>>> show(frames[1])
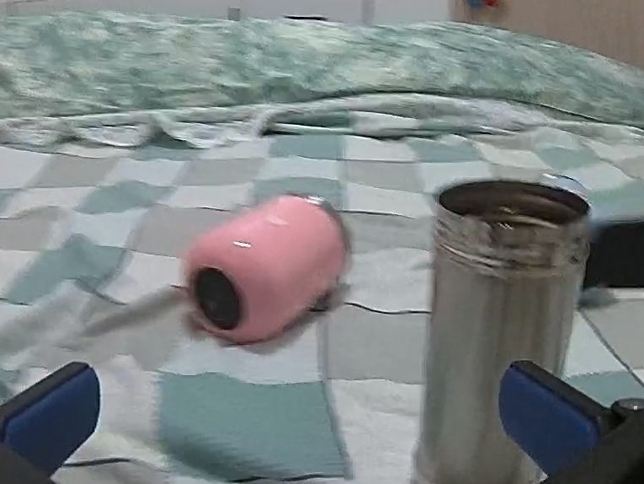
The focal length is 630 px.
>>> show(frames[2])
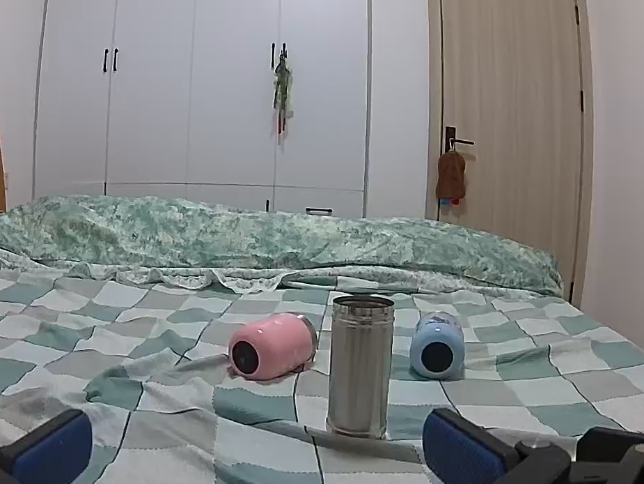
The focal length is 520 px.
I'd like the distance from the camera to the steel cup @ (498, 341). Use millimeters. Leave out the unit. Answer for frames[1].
235

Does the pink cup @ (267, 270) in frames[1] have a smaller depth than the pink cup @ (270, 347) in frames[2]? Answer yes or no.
Yes

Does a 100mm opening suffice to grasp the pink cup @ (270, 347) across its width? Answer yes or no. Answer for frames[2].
Yes

